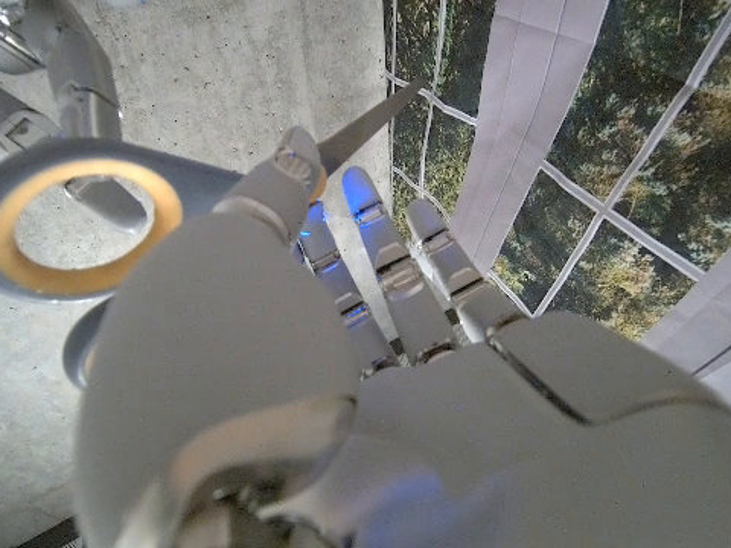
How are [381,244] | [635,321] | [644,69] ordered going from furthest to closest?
1. [635,321]
2. [644,69]
3. [381,244]

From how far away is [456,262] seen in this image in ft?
0.419

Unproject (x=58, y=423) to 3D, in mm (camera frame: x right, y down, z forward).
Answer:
(-896, 402, 911)

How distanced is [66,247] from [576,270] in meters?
0.977

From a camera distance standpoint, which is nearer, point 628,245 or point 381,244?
point 381,244

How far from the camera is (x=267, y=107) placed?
76.7 cm

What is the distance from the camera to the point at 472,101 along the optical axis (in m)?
0.615

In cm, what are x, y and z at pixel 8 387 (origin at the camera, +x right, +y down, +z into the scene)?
(-90.3, 26.3, 78.2)

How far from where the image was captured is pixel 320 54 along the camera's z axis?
2.519 ft

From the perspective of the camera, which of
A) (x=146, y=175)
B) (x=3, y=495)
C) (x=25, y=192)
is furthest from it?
(x=3, y=495)

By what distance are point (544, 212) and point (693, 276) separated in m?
0.190

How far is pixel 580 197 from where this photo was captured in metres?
0.478

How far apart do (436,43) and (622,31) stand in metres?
0.317

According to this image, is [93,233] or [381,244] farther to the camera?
[93,233]

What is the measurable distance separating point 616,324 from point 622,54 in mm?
295

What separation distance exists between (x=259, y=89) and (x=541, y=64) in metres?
0.546

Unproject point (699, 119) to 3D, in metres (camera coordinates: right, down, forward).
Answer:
(0.322, -0.138, 0.361)

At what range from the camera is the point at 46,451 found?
37.06 inches

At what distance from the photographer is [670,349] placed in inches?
16.31

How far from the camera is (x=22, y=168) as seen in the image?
74 millimetres

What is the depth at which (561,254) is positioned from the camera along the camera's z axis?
520mm

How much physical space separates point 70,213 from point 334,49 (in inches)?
26.12

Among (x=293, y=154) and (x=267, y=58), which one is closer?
(x=293, y=154)
